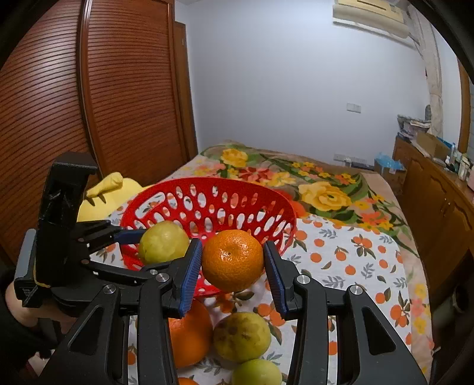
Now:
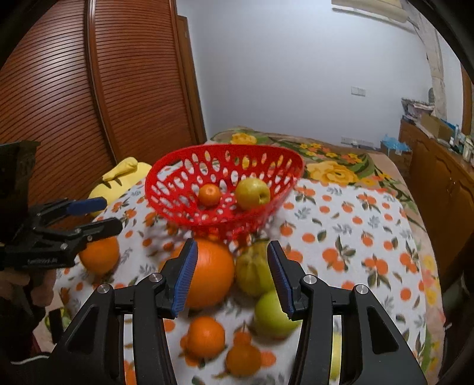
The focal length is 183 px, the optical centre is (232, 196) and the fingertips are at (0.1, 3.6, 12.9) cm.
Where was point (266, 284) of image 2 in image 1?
[244, 357]
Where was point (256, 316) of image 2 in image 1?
[234, 377]
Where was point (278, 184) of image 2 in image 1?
[268, 232]
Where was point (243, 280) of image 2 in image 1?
[221, 351]
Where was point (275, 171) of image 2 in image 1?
[265, 217]
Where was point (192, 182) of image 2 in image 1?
[174, 218]
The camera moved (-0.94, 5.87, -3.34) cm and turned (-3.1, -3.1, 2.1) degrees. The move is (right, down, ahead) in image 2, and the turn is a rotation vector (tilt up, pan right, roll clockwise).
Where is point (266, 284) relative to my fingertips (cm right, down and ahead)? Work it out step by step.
Match in image 1: (244, 357)
Lens distortion: too large to triangulate
Estimated depth: about 16.6 cm
Right of the camera: about 3.4 cm
Down from the camera: about 8.9 cm
From the fingertips = (right, down, depth) - fingertips = (3.4, 8.9, 16.6) - (0.1, 3.6, 12.9) = (3.3, 5.3, 3.7) cm
Is that point where the fingertips would close? no
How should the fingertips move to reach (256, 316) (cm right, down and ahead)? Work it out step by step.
Match in image 1: (234, 377)
Lens distortion: too large to triangulate
Estimated depth: about 15.2 cm
Right of the camera: about 2.4 cm
Down from the camera: about 12.0 cm
From the fingertips = (right, down, depth) - fingertips = (2.4, 12.0, 15.2) - (0.1, 3.6, 12.9) = (2.3, 8.4, 2.3) cm
Is that point where the fingertips would close? no
